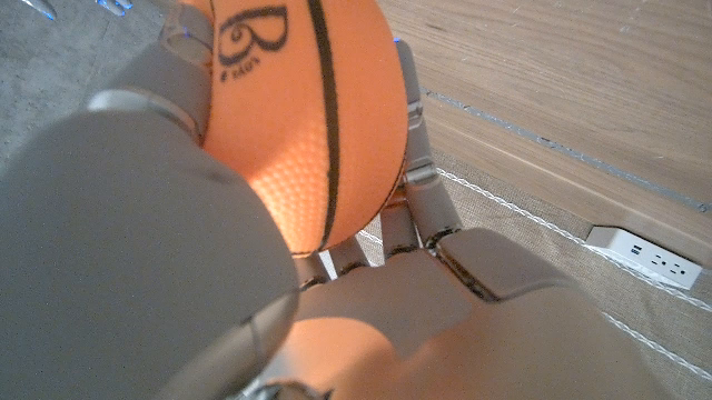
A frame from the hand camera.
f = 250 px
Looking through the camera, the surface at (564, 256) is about 0.570 m away.
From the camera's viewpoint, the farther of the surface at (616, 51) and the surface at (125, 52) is the surface at (125, 52).
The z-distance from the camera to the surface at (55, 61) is 0.644 m.
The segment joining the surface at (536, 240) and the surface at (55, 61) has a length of 1.268 m.
